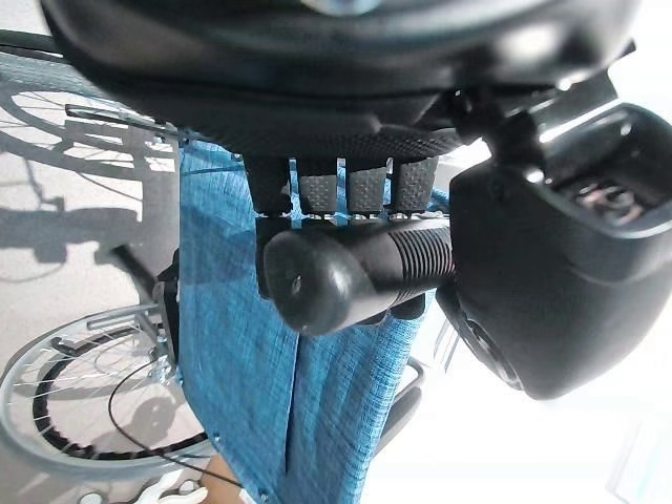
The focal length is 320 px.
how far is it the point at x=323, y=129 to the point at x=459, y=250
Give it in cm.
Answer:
4.4 cm
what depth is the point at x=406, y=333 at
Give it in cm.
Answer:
22.0 cm
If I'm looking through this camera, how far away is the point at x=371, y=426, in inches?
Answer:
10.0 in
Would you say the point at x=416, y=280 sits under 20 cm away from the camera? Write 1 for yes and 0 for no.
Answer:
1
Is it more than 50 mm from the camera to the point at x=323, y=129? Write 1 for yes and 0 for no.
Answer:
1
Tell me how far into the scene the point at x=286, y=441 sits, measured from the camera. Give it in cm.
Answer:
35.3 cm
